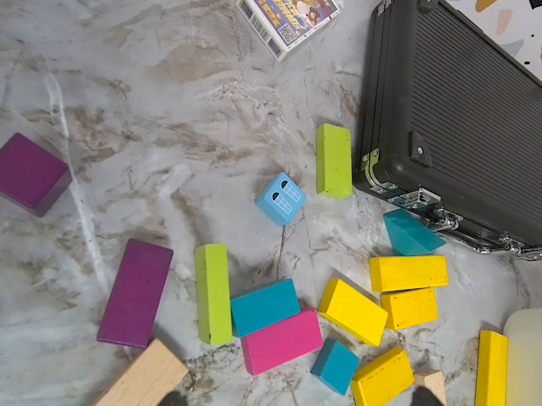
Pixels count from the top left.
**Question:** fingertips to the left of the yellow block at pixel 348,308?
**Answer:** yes

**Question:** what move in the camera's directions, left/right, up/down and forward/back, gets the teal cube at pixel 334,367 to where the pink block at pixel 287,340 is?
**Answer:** left by 37 mm; up by 26 mm; back by 15 mm

